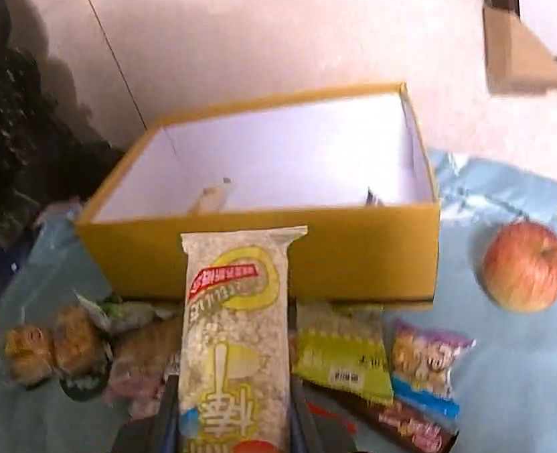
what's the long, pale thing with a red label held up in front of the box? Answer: it's a packaged snack in a wrapper with yellow and red printing.
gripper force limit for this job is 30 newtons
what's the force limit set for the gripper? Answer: the gripper force limit is 30 newtons.
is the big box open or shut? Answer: open
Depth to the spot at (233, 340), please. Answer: 10.5 centimetres
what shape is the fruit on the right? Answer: round
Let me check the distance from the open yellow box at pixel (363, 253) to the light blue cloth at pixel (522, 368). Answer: 16.4 centimetres
